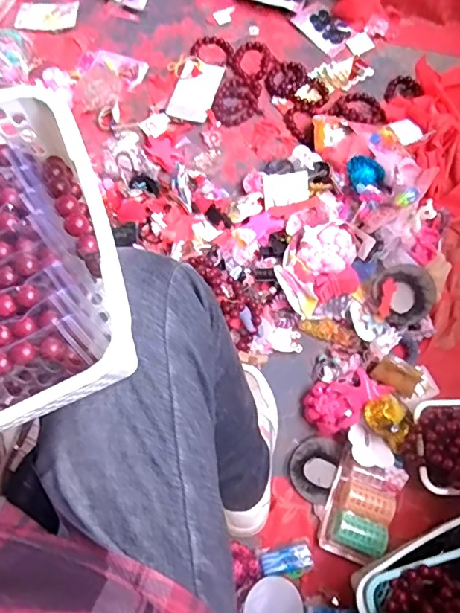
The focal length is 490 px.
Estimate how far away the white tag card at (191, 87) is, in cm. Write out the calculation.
Edges: (204, 63), (182, 120)
Physical size ≈ 12.3 cm
Size in pixels = √((204 - 182)² + (120 - 63)²) = 61 px
Depth = focal length × physical size / size in pixels = 490 × 12.3 / 61 = 98.8 cm
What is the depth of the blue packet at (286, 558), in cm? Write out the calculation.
Edges: (261, 567), (312, 554)
Physical size ≈ 7.4 cm
Size in pixels = √((312 - 261)² + (567 - 554)²) = 53 px
Depth = focal length × physical size / size in pixels = 490 × 7.4 / 53 = 68.4 cm
